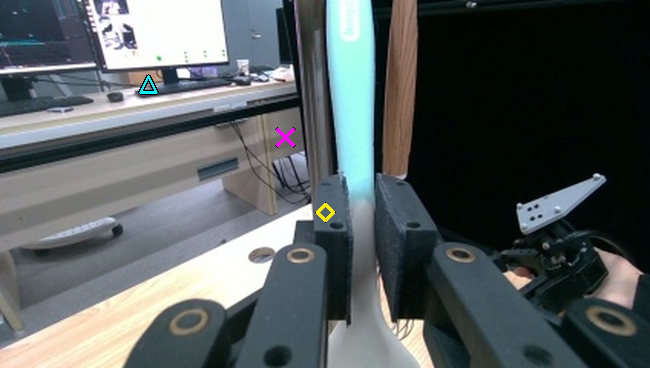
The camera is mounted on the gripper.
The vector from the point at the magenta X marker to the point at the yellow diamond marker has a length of 173.3cm.
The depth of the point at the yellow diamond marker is 8.5cm.
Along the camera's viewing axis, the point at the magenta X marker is 178.5cm out.
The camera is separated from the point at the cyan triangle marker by 179.7cm.
